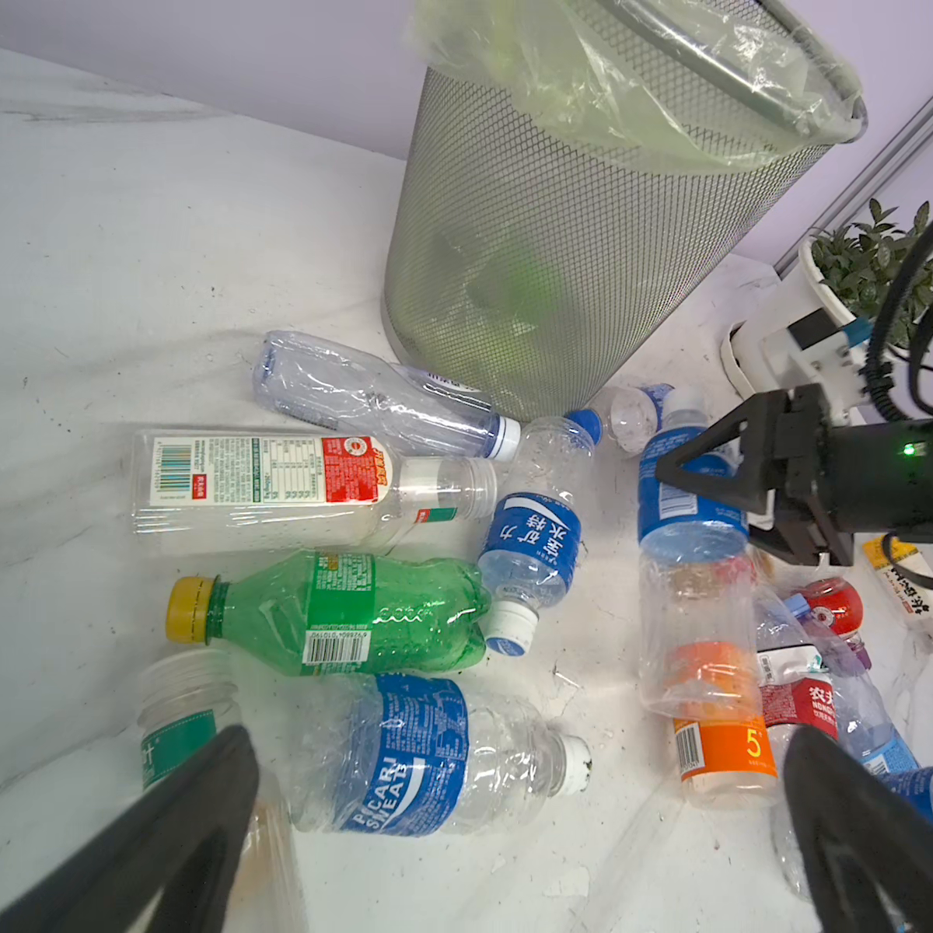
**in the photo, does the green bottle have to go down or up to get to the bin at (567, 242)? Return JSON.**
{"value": "up"}

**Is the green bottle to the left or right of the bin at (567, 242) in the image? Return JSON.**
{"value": "left"}

